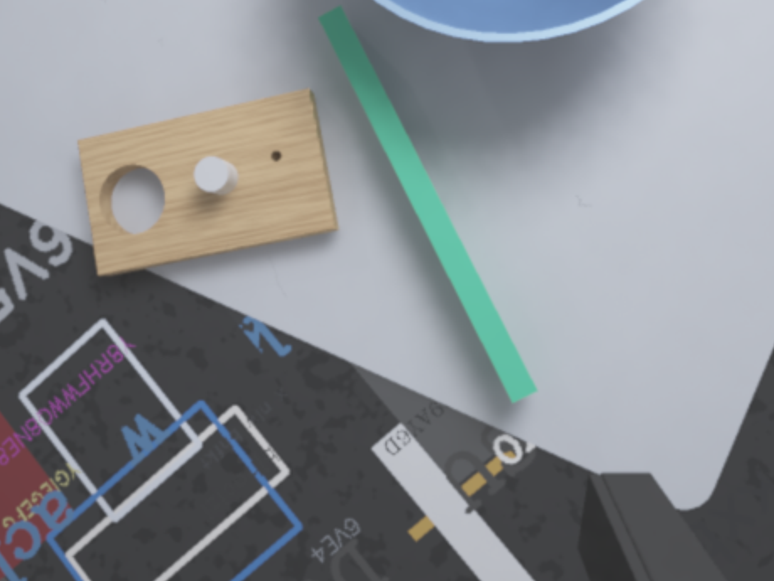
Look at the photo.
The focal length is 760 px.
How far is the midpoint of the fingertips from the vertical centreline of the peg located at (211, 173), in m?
0.096 m

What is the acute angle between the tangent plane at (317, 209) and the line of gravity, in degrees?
90 deg

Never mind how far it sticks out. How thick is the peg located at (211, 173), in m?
0.013 m

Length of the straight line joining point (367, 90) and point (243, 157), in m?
0.057 m

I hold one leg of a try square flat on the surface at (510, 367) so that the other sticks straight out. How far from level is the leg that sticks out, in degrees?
90 deg

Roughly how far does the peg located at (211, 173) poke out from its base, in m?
0.013 m

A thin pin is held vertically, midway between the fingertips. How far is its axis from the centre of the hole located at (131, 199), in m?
0.123 m

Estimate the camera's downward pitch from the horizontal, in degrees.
84 deg

